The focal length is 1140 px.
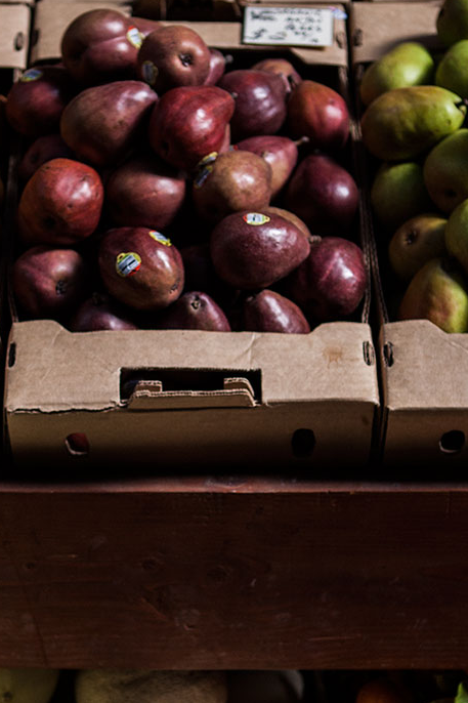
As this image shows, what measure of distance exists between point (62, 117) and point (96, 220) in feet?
0.51

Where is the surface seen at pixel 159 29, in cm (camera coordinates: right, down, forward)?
(-11, -46, 166)

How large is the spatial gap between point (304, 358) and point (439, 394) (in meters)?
0.16

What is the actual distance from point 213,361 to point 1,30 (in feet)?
2.45

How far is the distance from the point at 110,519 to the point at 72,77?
0.64 meters

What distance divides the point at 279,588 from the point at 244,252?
1.43 ft

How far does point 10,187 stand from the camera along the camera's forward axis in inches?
63.6

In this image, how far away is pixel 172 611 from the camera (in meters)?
1.49

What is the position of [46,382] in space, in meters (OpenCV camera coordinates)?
(-0.23, 0.04, 1.36)

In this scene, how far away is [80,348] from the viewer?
1.38 m

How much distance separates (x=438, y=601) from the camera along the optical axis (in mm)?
1492

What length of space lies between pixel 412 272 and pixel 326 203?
0.15 metres

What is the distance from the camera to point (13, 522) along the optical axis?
4.65 ft

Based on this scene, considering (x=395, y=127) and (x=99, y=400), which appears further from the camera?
(x=395, y=127)

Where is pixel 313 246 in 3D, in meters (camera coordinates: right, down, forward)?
(0.10, -0.14, 1.52)

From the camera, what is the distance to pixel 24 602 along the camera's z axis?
1.48 m

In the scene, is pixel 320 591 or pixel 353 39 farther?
pixel 353 39

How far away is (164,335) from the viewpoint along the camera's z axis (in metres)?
1.38

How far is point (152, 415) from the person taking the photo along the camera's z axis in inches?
53.9

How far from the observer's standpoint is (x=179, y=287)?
1429mm
